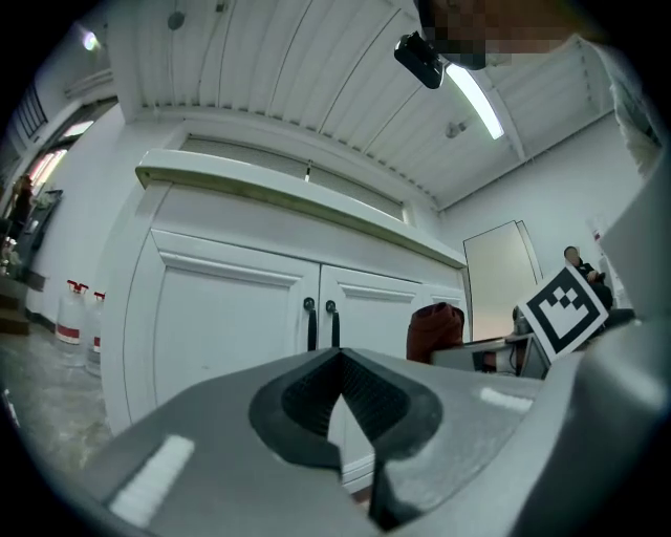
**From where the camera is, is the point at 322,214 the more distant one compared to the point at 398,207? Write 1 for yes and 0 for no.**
0

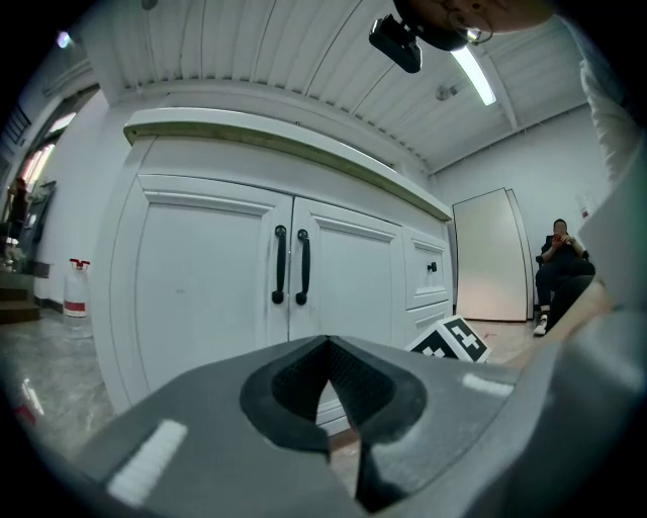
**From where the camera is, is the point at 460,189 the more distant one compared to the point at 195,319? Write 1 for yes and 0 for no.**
1

